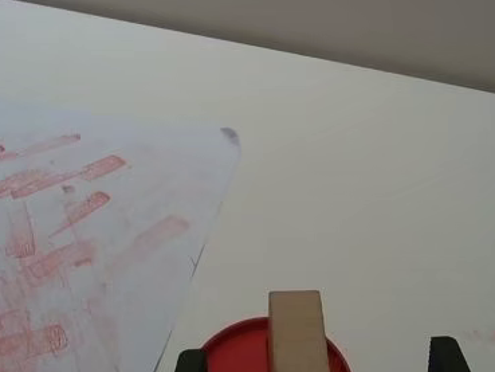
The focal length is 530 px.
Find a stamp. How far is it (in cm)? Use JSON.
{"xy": [302, 364], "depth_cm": 16.8}
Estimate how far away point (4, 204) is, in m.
0.251
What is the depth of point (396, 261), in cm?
25.0
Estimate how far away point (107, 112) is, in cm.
29.9
